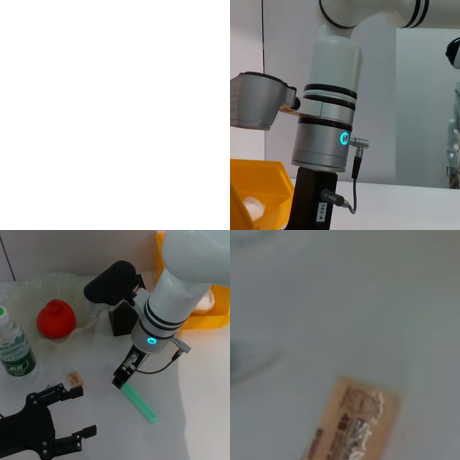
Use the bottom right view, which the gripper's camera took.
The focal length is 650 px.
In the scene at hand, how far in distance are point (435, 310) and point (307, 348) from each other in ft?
0.153

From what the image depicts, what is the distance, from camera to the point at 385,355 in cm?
22.5

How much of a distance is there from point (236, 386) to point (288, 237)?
2.28 inches

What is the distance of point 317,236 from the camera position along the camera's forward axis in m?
0.242

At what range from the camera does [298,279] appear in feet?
0.779

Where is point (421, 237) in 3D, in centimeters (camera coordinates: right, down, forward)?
(2.8, -3.9, 23.6)

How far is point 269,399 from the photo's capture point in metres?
0.225

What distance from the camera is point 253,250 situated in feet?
0.798

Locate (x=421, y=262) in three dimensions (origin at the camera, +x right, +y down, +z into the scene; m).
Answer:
(0.027, -0.029, 0.233)

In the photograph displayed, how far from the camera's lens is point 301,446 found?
0.718 feet

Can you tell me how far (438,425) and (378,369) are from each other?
0.028 m

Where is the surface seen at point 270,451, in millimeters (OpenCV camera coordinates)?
(-25, 36, 220)

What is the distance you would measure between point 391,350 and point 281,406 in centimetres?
4.2

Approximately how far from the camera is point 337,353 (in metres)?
0.227

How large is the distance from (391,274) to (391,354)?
0.097 feet

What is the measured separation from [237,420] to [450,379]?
0.074 meters

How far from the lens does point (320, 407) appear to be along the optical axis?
222mm

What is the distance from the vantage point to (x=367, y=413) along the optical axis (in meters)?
0.208
